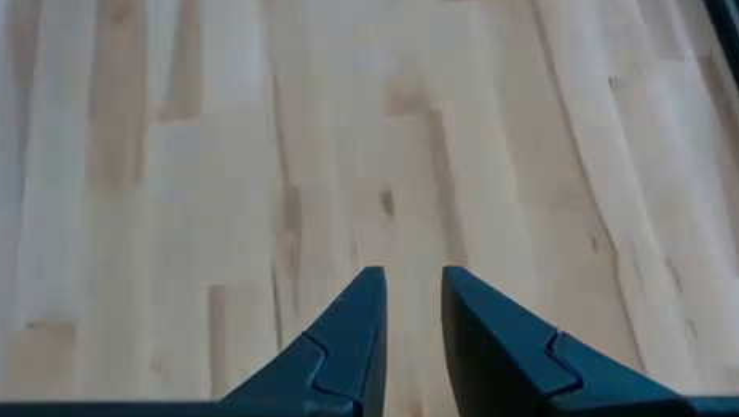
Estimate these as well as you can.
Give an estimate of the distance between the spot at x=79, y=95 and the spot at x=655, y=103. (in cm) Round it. 44 centimetres
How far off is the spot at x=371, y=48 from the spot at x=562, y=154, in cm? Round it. 17 centimetres
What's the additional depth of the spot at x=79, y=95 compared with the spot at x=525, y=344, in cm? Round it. 32 centimetres
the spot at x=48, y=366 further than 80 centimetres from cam no
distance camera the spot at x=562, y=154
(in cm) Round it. 37 centimetres
